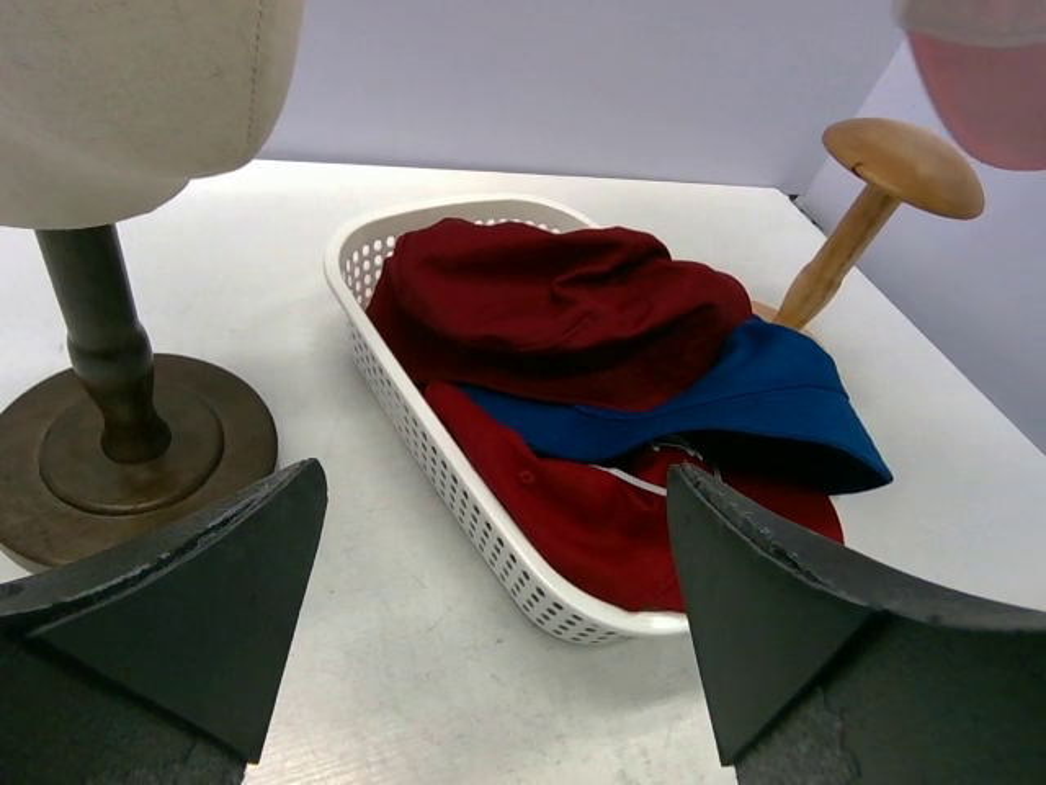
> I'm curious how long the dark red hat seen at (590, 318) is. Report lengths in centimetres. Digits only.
22.9
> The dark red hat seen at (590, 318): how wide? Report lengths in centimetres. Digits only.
10.3
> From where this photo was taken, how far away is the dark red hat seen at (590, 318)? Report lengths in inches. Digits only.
14.8
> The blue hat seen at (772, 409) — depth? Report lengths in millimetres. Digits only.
341
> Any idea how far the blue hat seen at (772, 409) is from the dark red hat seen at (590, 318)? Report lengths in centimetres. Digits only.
11.3
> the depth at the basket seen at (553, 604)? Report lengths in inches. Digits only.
13.0
